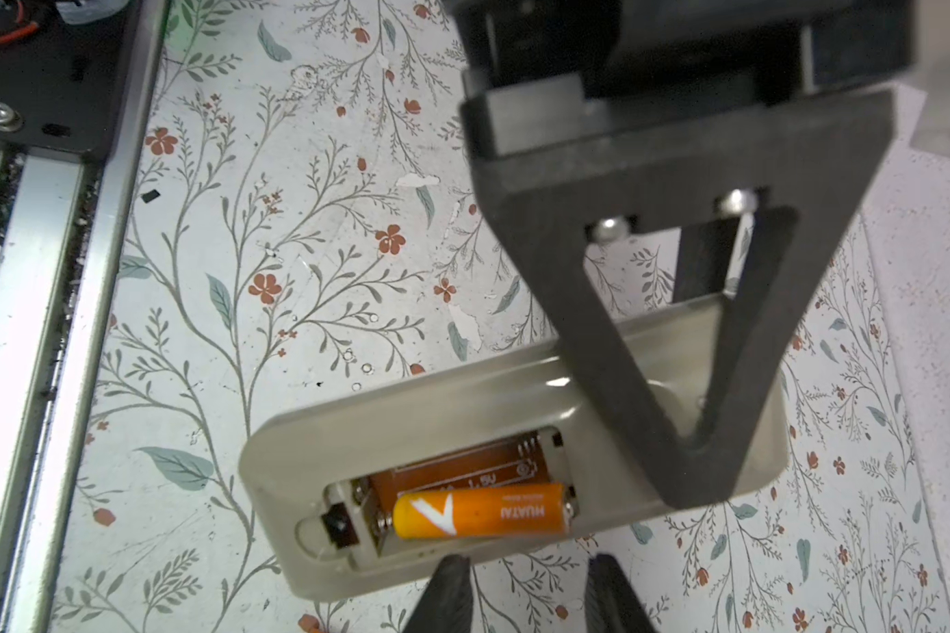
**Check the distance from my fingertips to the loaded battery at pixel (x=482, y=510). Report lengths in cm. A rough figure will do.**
Distance is 2 centimeters.

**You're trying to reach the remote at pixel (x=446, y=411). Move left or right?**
Left, I think.

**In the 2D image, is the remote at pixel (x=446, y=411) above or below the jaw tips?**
The remote at pixel (x=446, y=411) appears above the jaw tips in the 2D image.

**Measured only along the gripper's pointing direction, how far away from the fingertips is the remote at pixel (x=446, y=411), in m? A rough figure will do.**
0.02 meters in the pointing direction.

